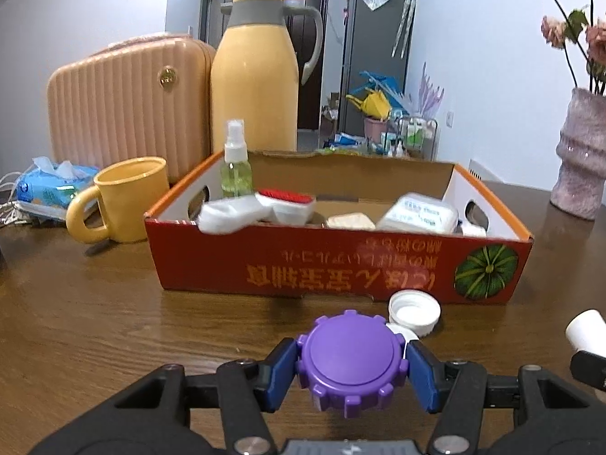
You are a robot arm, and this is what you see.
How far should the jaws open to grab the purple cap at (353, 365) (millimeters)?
about 44 millimeters
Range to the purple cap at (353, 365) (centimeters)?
about 13.3 centimeters
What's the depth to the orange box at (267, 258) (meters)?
about 0.255 meters
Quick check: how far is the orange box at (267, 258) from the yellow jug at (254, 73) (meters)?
about 0.309 meters
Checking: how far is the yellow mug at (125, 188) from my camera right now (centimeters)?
about 30.1 centimeters
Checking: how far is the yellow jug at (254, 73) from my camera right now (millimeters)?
about 407 millimeters
